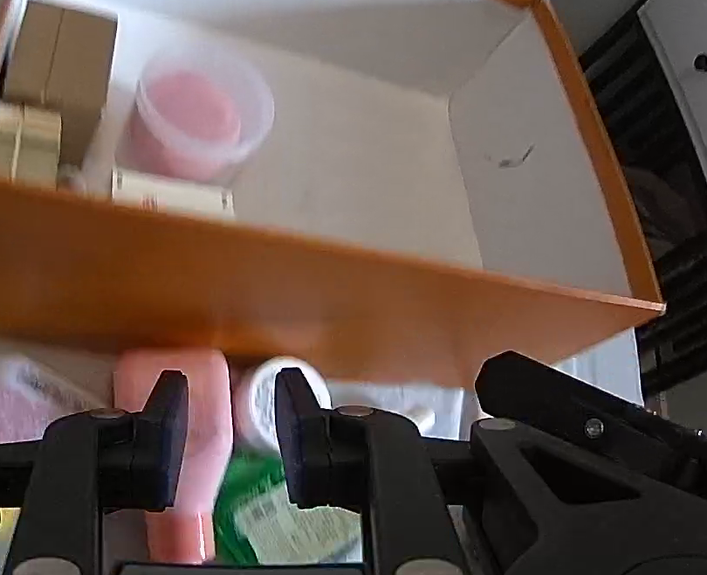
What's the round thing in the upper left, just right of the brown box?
It's a translucent plastic tub with something pink in it.
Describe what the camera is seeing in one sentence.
A black gripper is in front of an orange-brown wooden shelf or drawer unit with a white interior, with small boxes, a clear plastic tub and assorted bottles and packages on two levels.
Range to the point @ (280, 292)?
210 millimetres.
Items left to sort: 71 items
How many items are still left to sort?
There are 71 items left to sort.
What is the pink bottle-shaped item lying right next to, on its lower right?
A green package with a white label
